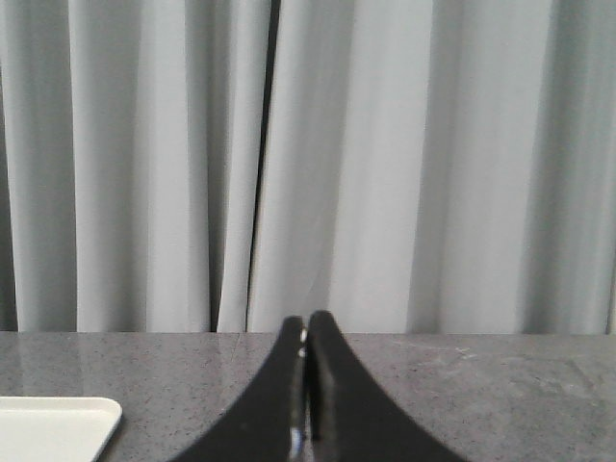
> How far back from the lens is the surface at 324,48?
66 centimetres.
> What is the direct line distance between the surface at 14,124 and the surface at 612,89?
82 centimetres.
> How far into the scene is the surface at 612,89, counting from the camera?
67 centimetres.
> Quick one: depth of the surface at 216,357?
60 centimetres.
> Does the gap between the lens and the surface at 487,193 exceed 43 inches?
Nope.
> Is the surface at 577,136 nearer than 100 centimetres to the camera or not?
Yep.
